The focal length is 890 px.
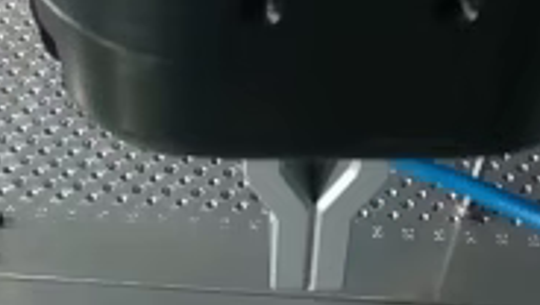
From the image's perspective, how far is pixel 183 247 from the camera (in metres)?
0.56

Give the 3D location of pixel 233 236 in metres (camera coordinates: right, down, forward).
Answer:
(-0.024, 0.054, 0.569)

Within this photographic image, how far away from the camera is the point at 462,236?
57.7 cm

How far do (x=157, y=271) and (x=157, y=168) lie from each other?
0.09m

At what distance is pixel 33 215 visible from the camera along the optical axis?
1.883 ft

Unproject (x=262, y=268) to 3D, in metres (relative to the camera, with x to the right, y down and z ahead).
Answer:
(-0.005, 0.072, 0.551)

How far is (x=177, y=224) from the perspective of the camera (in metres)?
0.57

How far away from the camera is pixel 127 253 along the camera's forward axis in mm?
555

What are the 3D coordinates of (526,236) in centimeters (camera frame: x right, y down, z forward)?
(16.6, 5.4, 58.0)

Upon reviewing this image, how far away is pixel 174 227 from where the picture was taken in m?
0.57

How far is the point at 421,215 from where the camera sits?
1.931ft

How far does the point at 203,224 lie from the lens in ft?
1.89

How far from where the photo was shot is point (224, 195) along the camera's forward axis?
0.59 m
